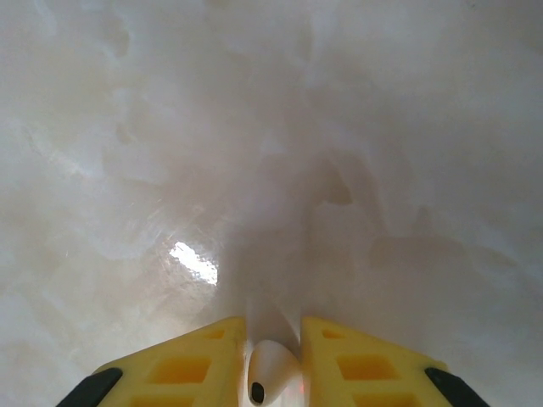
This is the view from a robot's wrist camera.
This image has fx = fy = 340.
1. Could you estimate how far pixel column 477, row 352 is from the camera?
A: 2.1 cm
B: 8.5 cm
C: 4.2 cm
B: 8.5 cm
2. Let me check the distance from pixel column 79, row 36 to pixel column 293, row 119.
A: 4.0 cm
B: 6.1 cm
C: 9.3 cm
B: 6.1 cm
3. Between pixel column 477, row 352 and pixel column 146, row 189, how far is it?
A: 3.9 cm
B: 6.2 cm
C: 9.8 cm
C: 9.8 cm
4. What's the depth of pixel column 308, row 80 in this frame?
A: 7.9 cm
B: 11.9 cm
A: 7.9 cm
5. Estimate depth: pixel column 104, row 63.
A: 14.5 cm
B: 23.9 cm
C: 8.7 cm
D: 5.3 cm
C: 8.7 cm
6. Camera-to-pixel column 293, row 119 range?
A: 13.5 cm
B: 22.3 cm
C: 8.1 cm
D: 36.8 cm
C: 8.1 cm
7. More than 19 cm between the camera and pixel column 79, row 36?
A: No
B: Yes
A: No
